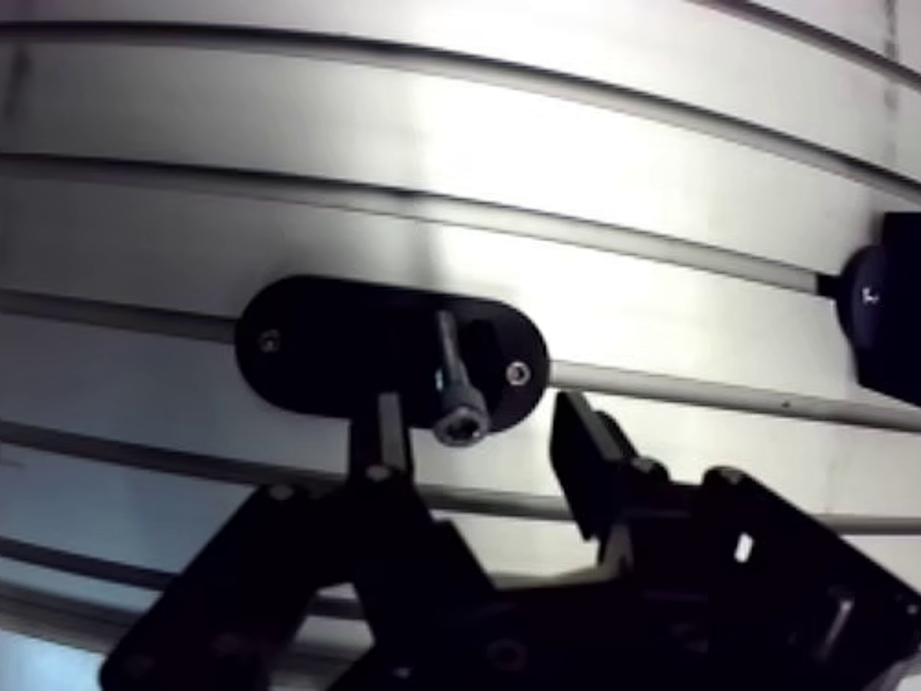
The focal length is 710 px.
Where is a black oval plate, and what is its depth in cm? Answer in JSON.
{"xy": [317, 350], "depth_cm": 22.7}
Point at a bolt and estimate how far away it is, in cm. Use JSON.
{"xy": [453, 377], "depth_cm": 19.6}
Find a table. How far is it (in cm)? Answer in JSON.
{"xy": [135, 221], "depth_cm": 23.1}
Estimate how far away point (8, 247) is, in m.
0.232
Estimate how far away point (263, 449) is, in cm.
24.5
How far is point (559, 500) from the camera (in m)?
0.254
